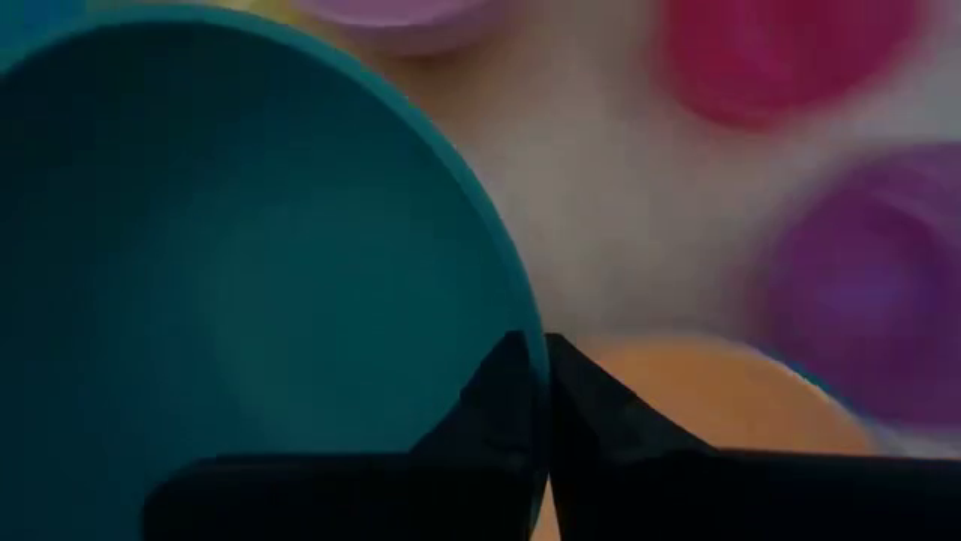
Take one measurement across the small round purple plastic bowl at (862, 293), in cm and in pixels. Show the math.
Actual span: about 12.4 cm
Edges: (860, 164), (860, 411)
Apparent span = 411 - 164 = 247 px
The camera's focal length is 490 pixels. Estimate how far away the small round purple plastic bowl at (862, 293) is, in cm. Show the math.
Depth = focal length * actual span / apparent span = 490 * 12.4 / 247 = 24.6 cm
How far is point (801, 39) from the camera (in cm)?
25.6
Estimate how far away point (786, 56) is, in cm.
25.7
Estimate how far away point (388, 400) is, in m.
0.128
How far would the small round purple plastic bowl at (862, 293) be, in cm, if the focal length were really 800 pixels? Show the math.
Depth = focal length * actual span / apparent span = 800 * 12.4 / 247 = 40.2 cm
